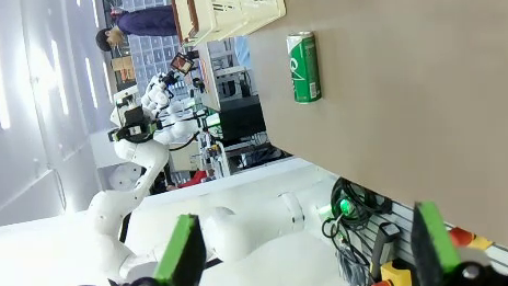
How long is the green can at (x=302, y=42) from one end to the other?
12.9 centimeters
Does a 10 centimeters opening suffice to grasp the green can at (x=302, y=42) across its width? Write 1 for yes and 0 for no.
1
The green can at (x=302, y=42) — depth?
71.2 centimeters
